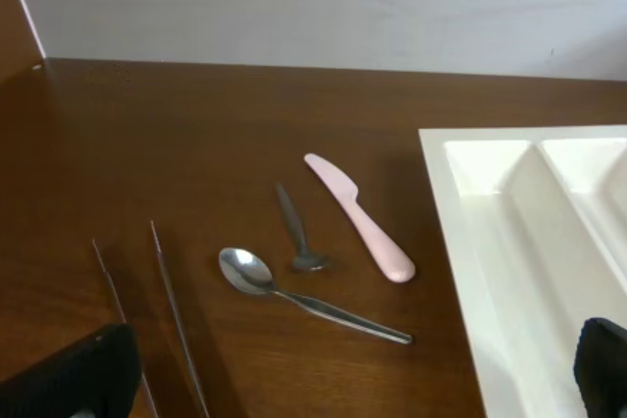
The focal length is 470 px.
> The distance from the gripper fingertips to the thin metal utensil at (109, 281) is what? (Unit: mm) A rough figure will do.
290 millimetres.
> How far into the scene is the spoon at (246, 272), counting from the camera? (Unit: mm) A rough figure will do.
327 millimetres.
> Quick one: fingertip distance to the tray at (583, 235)? (Unit: mm) A rough figure will do.
248 millimetres.
> which way to nudge the arm for the spoon at (246, 272), left or right
Left.
